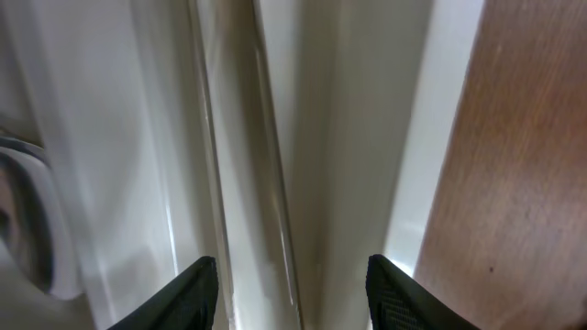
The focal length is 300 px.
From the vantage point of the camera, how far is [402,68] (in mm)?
93

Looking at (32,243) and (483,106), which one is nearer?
(32,243)

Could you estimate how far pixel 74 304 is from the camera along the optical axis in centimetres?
14.2

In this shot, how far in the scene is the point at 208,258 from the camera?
90 mm

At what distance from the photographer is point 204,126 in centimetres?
12.2

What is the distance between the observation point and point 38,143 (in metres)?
0.11

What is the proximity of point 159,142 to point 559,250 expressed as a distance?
0.902ft

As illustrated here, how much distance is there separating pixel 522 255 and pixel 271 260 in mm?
180

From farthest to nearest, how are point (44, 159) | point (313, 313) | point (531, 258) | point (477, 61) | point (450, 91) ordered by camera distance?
point (531, 258), point (313, 313), point (477, 61), point (44, 159), point (450, 91)

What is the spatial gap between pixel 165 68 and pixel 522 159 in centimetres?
19.5

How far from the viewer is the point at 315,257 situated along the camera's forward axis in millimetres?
160

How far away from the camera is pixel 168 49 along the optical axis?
10.8 cm

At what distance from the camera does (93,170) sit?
11.1 cm

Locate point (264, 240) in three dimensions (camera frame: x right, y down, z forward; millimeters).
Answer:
(-15, 39, 154)

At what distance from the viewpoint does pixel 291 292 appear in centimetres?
17.3

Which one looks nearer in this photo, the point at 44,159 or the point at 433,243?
the point at 44,159

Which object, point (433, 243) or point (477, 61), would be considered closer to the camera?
point (477, 61)

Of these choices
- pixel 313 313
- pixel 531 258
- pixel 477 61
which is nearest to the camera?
pixel 477 61

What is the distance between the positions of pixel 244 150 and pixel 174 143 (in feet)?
0.09

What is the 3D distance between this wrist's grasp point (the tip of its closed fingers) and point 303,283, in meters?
0.08

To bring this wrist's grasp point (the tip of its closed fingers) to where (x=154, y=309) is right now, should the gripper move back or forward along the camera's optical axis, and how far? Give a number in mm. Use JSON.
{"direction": "back", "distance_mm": 34}

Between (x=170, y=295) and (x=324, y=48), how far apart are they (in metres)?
0.10

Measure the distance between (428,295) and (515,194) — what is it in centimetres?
16.0

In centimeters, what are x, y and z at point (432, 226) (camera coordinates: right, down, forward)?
(8.4, 3.7, 18.1)

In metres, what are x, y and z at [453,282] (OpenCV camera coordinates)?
(0.110, 0.081, 0.204)

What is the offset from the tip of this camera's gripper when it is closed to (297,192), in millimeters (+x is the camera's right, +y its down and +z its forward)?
(2, -20, 50)

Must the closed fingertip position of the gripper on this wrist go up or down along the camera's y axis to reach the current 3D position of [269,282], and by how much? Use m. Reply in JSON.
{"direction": "down", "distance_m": 0.032}
